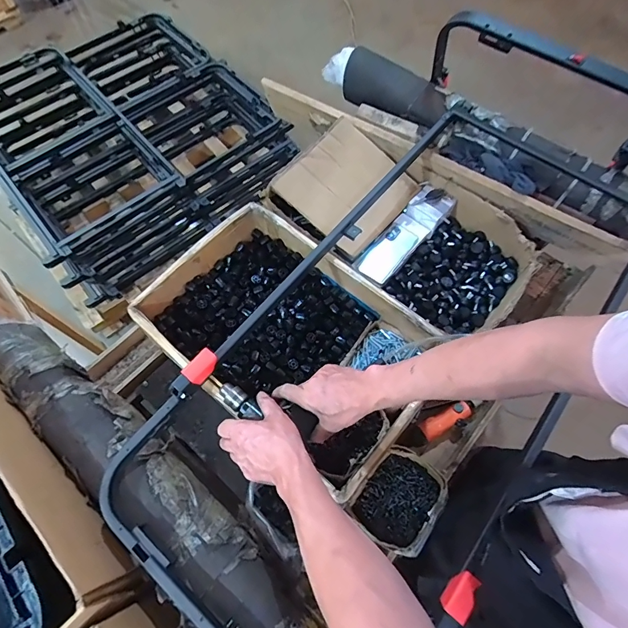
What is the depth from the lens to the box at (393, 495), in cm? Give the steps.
Opposite edges: (428, 464), (378, 544)
Physical span parallel to the image plane ≈ 17.9 cm
Span in the image = √((428 − 378)² + (544 − 464)²) = 94 px
Focal length ≈ 390 px
Depth = focal length × physical span ÷ span in the image = 390 × 17.9 ÷ 94 = 74.3 cm
